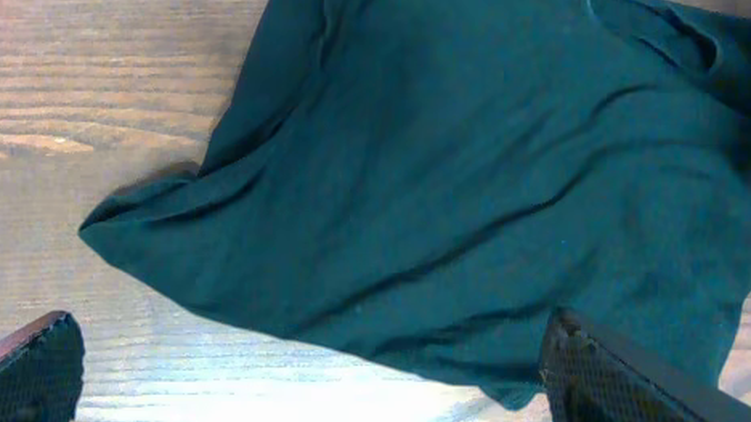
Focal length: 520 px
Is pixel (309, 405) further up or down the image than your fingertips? Pixel (309, 405) is further down in the image.
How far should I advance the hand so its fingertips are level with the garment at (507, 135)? Approximately 0.28 metres.
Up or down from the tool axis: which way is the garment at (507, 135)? In the gripper's frame, the vertical direction toward the garment at (507, 135) is down.
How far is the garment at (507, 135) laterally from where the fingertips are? For the garment at (507, 135): 0.15 metres to the right.
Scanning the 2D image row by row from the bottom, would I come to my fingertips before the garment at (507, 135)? Yes.
